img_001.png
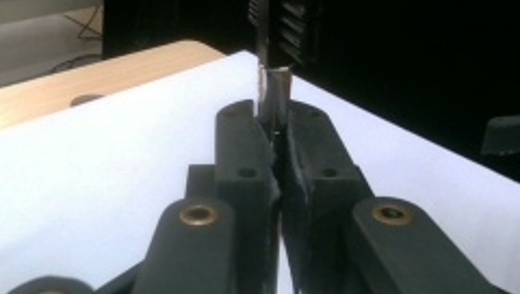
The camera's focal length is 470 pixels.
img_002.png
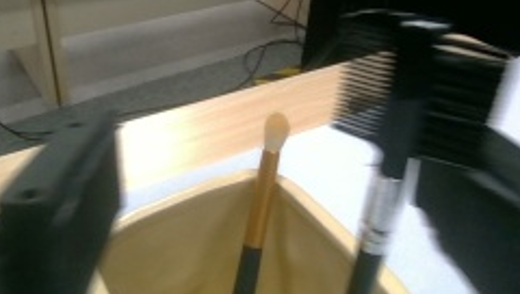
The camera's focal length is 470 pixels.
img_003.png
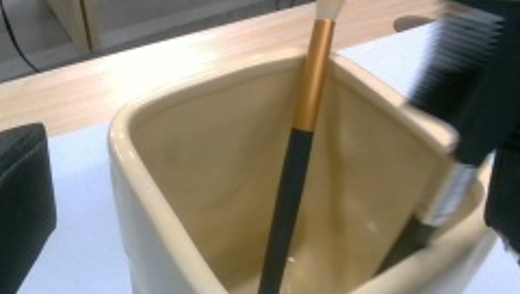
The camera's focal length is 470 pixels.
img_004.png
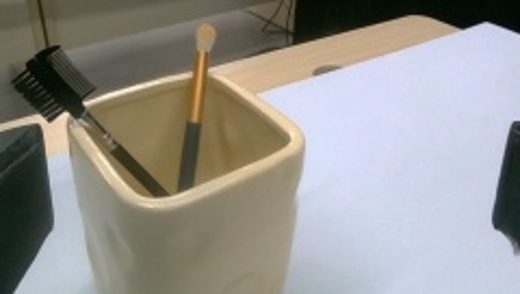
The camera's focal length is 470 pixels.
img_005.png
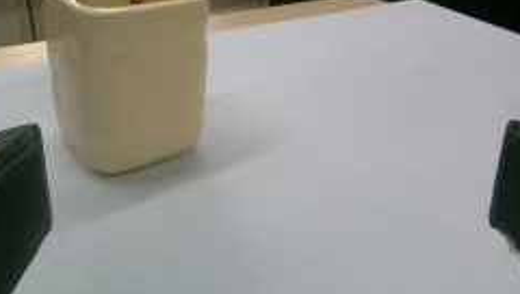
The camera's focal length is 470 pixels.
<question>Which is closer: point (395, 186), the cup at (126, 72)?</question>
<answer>the cup at (126, 72)</answer>
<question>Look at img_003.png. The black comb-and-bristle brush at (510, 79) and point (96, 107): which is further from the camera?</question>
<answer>point (96, 107)</answer>
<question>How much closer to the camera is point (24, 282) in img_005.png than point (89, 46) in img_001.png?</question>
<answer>1801 mm</answer>
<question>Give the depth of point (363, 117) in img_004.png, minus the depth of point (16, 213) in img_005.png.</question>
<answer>343 mm</answer>
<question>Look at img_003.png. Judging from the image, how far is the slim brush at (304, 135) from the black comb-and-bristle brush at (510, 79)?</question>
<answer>~85 mm</answer>
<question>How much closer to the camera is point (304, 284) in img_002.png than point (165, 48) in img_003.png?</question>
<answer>193 mm</answer>
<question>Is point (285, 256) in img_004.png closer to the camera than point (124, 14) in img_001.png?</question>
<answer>yes</answer>
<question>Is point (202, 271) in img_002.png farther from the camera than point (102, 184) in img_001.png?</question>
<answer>no</answer>
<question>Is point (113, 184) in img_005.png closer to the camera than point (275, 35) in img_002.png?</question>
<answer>yes</answer>
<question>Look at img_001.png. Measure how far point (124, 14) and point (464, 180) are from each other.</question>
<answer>~1215 mm</answer>
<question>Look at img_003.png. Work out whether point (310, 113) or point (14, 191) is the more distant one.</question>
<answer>point (310, 113)</answer>
